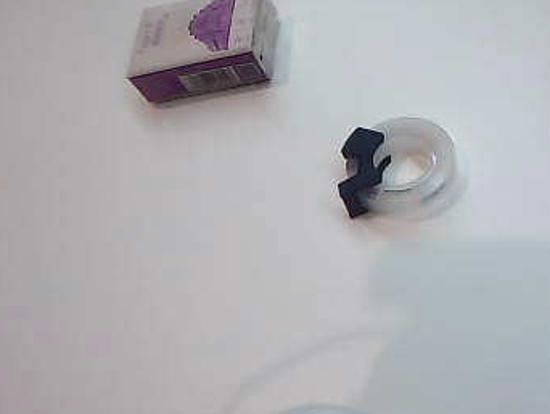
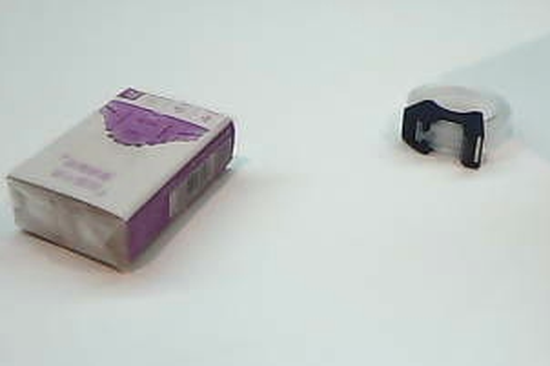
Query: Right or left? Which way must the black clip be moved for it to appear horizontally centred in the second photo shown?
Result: left
